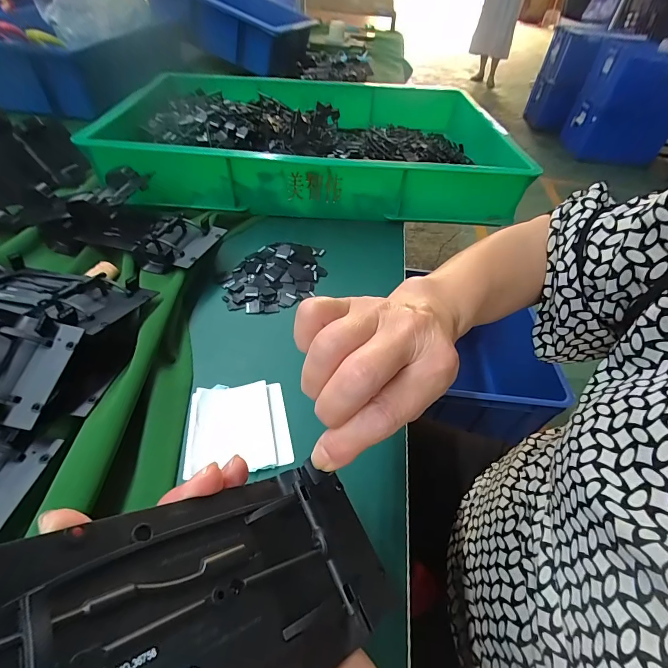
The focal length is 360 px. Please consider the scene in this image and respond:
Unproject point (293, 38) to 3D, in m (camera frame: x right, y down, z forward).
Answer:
(-0.100, -0.730, 0.891)

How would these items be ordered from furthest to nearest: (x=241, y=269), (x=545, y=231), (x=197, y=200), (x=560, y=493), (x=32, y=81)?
1. (x=32, y=81)
2. (x=197, y=200)
3. (x=241, y=269)
4. (x=545, y=231)
5. (x=560, y=493)

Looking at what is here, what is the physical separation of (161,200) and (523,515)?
1.684ft

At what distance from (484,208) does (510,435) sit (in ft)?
2.226

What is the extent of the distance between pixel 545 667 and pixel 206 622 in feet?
0.841

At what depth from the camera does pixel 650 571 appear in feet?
0.568

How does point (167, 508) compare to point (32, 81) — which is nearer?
point (167, 508)

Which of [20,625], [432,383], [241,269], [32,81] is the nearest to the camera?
[20,625]

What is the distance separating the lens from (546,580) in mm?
254

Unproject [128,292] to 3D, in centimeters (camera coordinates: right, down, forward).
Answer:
(-17.2, -3.5, 30.1)

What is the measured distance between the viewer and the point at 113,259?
15.15 inches

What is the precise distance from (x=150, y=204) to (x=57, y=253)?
0.387 ft

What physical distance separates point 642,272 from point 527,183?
248 mm

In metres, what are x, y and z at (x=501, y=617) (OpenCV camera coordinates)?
(0.131, 0.221, 0.281)

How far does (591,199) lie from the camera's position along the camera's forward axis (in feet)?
0.965

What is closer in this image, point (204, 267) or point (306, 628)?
point (306, 628)

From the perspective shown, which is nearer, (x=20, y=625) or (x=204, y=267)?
(x=20, y=625)

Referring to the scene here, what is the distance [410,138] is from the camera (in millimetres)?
586

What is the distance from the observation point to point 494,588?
0.294 m

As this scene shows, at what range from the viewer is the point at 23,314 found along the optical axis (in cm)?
27.1

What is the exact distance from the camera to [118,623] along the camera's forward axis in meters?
0.100

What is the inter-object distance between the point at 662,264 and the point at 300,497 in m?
0.271

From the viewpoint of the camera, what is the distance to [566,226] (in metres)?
0.299
